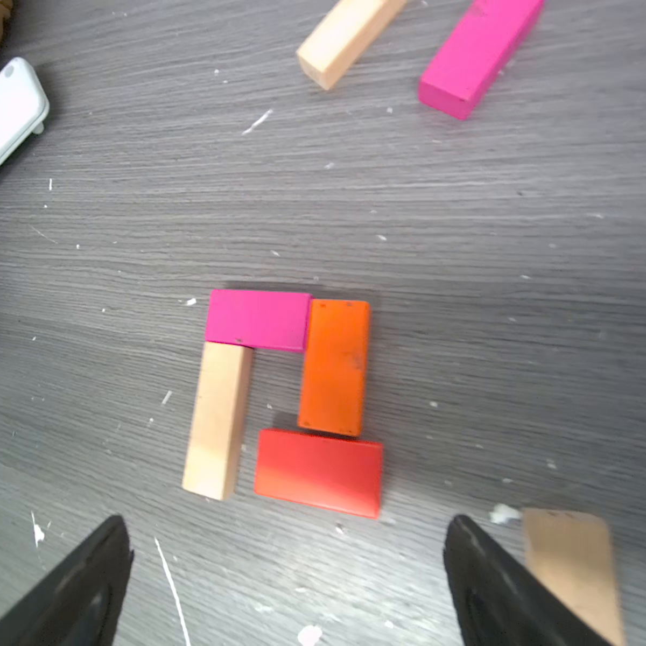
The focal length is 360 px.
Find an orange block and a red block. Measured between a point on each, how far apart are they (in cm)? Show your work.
Orange block: pixel (339, 319), depth ≈ 17.6 cm
Red block: pixel (310, 469), depth ≈ 16.9 cm
Difference across the image ≈ 6.7 cm
Depth difference = 17.6 − 16.9 = 0.7 cm
Total distance = √(difference across the image² + depth difference²) = √(6.7² + 0.7²) = 6.7 cm
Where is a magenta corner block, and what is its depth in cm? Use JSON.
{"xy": [257, 319], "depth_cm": 19.3}
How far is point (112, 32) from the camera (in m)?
0.30
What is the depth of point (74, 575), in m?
0.06
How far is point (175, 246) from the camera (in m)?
0.24
